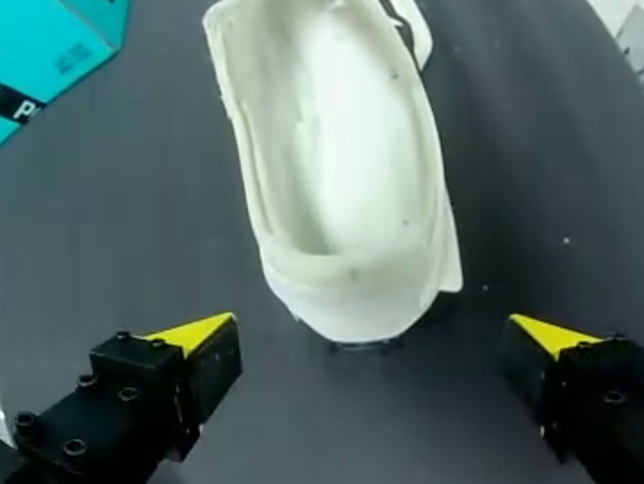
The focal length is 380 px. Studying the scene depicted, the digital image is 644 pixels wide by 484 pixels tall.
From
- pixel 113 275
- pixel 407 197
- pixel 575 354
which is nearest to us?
pixel 575 354

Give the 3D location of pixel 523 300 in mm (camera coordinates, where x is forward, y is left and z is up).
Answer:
(186, -109, -36)

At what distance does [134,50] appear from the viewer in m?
0.294

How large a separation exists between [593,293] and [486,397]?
0.085 m

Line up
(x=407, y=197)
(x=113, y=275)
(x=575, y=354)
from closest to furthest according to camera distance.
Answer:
(x=575, y=354) < (x=407, y=197) < (x=113, y=275)

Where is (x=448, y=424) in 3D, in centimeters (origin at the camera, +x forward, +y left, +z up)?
(18.9, -6.7, -10.7)

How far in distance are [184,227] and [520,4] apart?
0.288 metres

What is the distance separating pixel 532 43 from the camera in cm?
19.9

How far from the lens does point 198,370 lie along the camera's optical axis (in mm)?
87

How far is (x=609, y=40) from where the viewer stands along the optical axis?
183 millimetres

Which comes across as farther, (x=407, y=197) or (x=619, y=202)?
(x=619, y=202)

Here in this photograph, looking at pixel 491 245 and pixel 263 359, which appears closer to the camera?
pixel 491 245

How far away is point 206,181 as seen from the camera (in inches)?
9.73

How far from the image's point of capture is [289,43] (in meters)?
0.126

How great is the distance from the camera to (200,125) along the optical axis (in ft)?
0.839

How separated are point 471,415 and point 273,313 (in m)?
0.129

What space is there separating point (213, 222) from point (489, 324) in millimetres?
180

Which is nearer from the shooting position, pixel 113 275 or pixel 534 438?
pixel 534 438

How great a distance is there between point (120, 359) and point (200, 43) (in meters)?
0.278

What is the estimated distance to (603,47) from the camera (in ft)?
0.603

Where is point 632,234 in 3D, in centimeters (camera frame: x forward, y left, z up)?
(17.0, -18.4, -0.4)

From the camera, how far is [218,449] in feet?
0.729

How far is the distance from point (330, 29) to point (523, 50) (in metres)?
0.160
